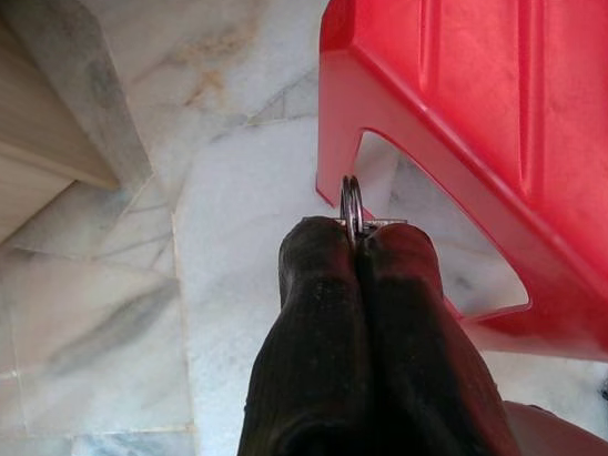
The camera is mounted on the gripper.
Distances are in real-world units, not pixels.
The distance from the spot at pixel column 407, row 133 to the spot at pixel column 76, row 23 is 32 inches.
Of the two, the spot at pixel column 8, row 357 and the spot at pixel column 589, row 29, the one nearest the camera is the spot at pixel column 589, row 29.
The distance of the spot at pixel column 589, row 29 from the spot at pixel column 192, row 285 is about 23 inches.
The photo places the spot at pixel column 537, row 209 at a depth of 7 inches.
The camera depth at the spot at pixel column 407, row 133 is 9 inches.
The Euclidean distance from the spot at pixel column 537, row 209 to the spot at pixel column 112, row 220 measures 25 inches.
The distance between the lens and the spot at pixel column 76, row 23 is 32 inches.
